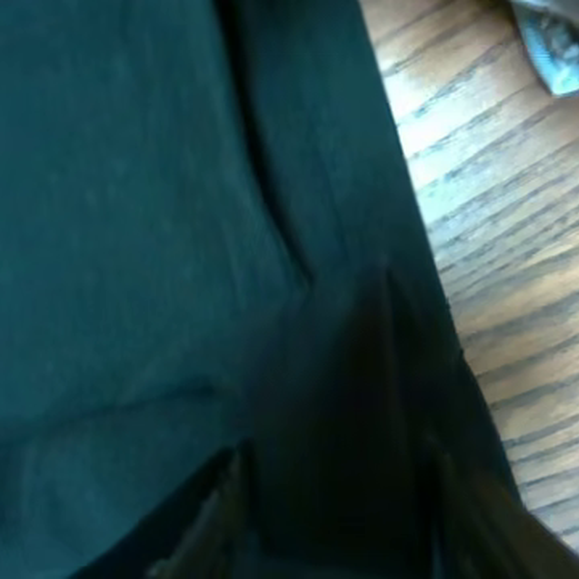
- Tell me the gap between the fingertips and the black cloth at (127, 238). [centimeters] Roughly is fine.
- I'd put it at 9 cm.
